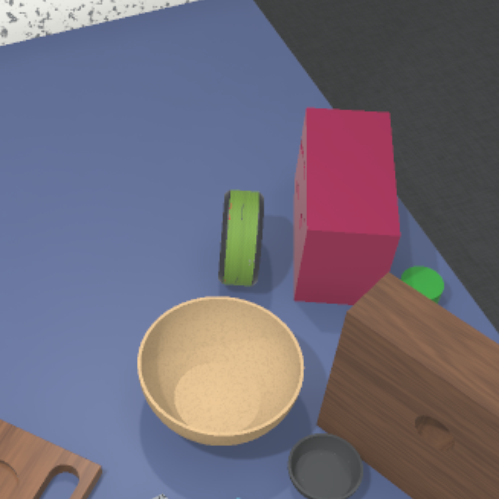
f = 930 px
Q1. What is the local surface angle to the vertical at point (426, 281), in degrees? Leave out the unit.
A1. 90

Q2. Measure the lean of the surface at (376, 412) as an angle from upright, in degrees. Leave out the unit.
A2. 0

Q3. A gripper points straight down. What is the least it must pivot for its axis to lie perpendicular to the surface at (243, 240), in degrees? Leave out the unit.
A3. 44

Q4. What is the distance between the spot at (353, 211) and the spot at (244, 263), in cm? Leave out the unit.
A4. 10.1

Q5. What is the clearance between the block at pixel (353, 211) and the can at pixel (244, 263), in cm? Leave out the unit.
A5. 3.5

